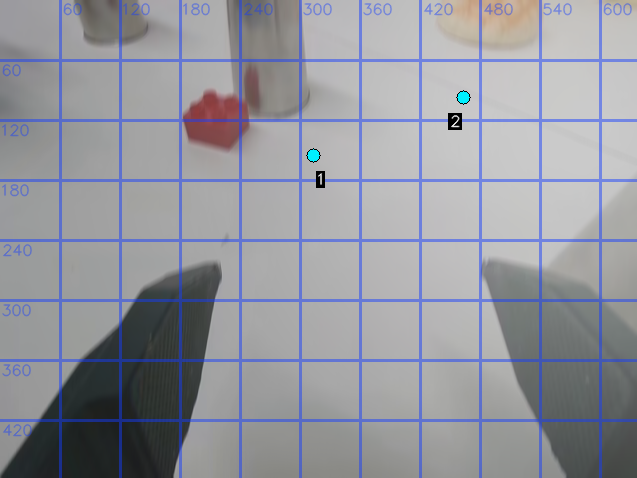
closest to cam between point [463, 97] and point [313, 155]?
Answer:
point [313, 155]
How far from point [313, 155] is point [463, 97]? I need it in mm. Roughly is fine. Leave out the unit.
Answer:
139
